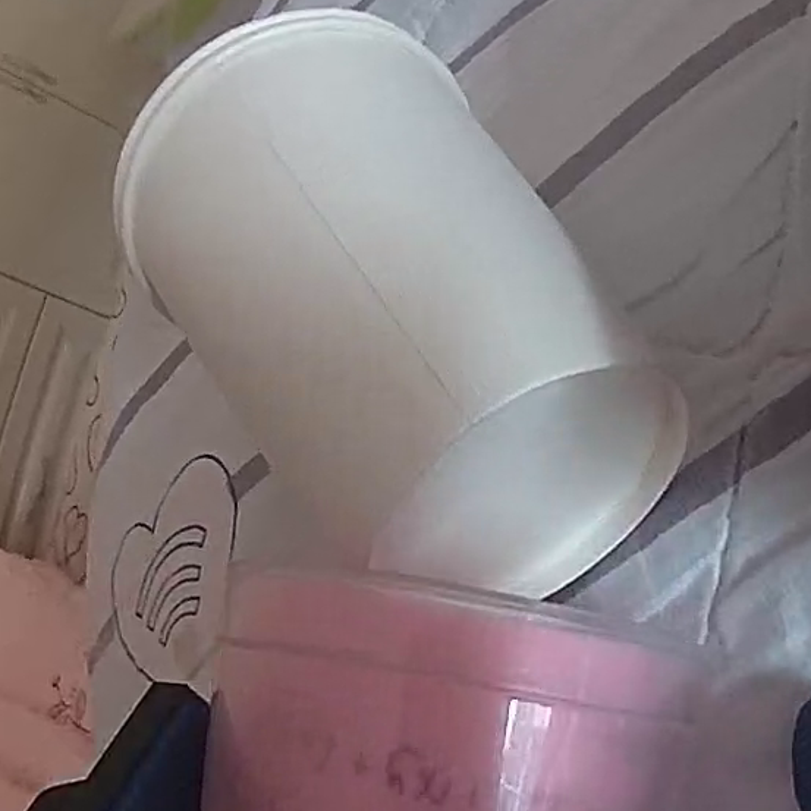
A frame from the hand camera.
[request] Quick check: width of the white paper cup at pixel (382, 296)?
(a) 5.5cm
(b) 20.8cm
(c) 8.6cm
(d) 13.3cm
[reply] a
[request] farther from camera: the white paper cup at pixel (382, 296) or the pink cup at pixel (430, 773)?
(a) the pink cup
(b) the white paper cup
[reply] b
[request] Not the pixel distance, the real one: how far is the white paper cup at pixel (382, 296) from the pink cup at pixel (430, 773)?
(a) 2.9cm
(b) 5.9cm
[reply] b
